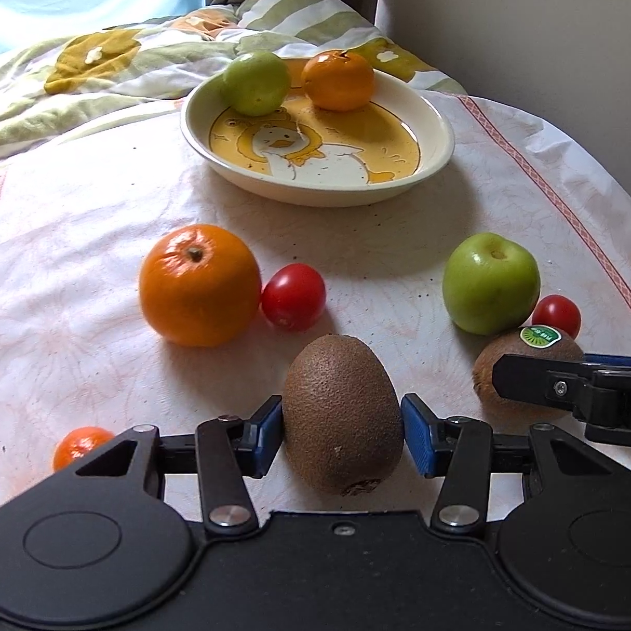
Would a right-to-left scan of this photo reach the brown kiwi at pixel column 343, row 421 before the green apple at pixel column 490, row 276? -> no
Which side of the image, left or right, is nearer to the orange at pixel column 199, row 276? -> left
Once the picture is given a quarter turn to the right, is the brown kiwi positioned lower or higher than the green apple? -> higher
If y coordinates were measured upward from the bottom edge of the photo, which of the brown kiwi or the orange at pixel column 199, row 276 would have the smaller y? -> the brown kiwi
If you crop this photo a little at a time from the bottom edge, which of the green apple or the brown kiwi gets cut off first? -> the brown kiwi
